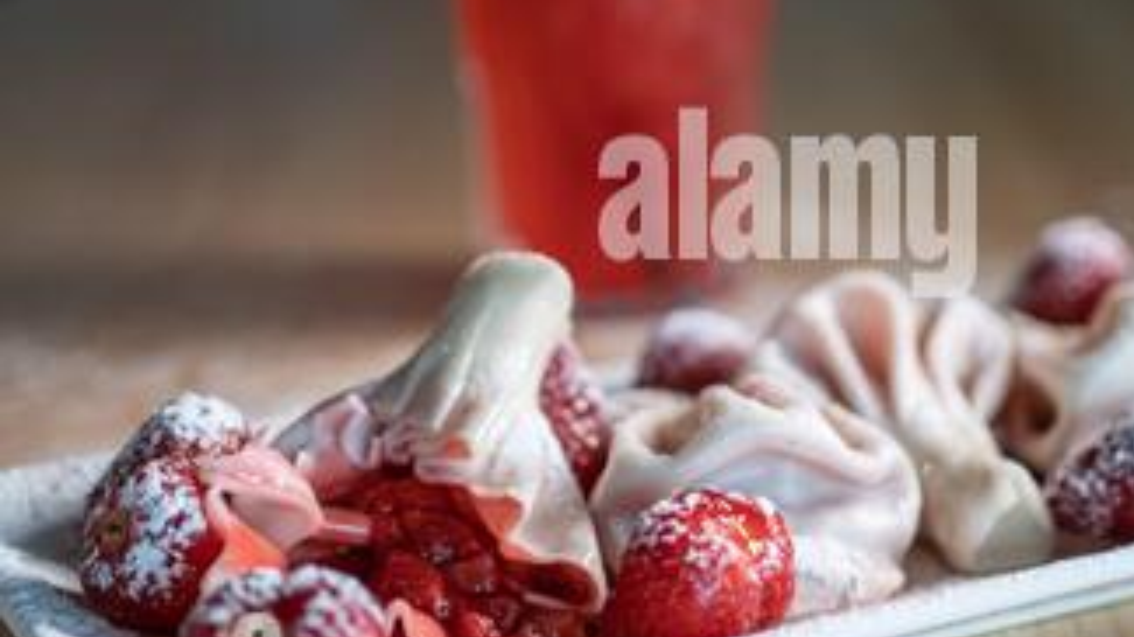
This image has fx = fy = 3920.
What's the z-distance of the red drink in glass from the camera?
About 0.913 m.
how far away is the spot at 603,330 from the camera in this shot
About 0.905 m.
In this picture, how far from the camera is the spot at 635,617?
About 0.654 m.
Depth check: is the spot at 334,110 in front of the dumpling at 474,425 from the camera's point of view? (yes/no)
No.
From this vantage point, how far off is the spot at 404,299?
About 0.940 m.
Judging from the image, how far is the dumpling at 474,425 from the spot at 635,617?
About 0.050 m.
